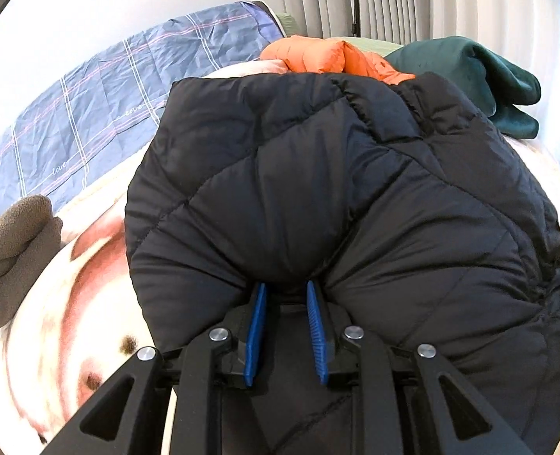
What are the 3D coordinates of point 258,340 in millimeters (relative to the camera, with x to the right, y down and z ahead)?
(-8, 43, 85)

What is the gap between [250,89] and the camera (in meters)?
0.104

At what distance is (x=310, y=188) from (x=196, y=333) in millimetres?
77

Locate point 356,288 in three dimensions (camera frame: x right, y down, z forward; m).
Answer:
(0.033, 0.026, 0.097)

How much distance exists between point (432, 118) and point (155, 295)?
17.6cm

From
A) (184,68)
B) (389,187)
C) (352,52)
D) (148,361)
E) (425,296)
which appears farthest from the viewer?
(184,68)

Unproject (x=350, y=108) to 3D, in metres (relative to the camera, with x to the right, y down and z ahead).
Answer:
(0.036, -0.062, 0.111)

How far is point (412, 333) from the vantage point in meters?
0.079

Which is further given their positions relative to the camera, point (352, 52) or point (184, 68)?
point (184, 68)

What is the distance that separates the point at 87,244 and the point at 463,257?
0.369 metres

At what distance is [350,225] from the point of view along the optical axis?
10.4 centimetres

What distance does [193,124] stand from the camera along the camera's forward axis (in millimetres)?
100

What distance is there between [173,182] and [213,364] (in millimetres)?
79

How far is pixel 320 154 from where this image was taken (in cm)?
10.2

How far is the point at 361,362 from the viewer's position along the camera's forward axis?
2.43 inches

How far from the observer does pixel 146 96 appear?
2.247 ft

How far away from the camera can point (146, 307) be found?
9.6 cm

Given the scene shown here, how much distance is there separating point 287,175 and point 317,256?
3.8cm

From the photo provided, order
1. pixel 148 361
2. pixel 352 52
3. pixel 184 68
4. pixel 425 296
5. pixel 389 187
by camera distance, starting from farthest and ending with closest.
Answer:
pixel 184 68
pixel 352 52
pixel 389 187
pixel 425 296
pixel 148 361

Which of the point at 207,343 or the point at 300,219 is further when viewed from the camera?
the point at 300,219

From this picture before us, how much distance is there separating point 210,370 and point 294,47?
39.9 cm

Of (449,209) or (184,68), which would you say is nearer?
(449,209)

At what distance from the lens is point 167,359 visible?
6.9 cm
